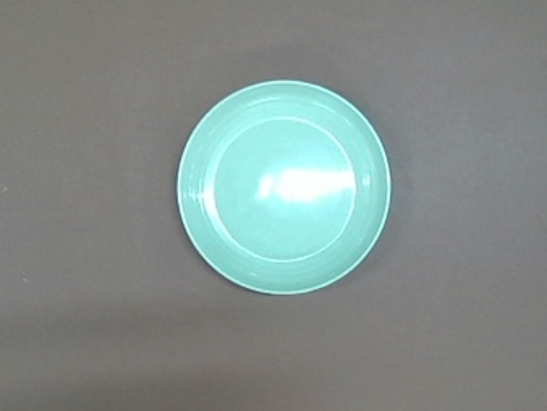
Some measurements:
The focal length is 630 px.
Give the depth of the spot at pixel (31, 314) relative to the camera. About 610 millimetres.
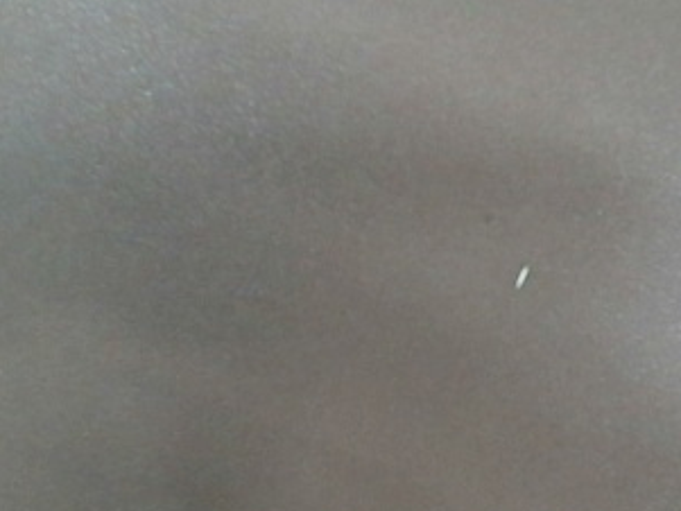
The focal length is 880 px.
Give the depth of the spot at pixel (338, 383) relative to the camera. About 145 millimetres.
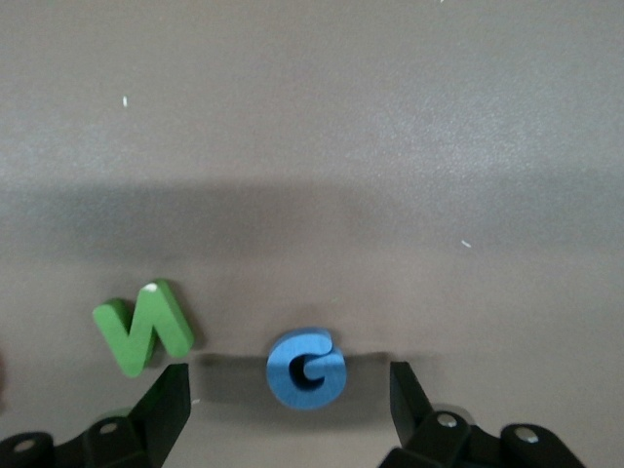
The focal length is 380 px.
Give the depth of the spot at pixel (394, 221) relative to the camera. About 147 millimetres.
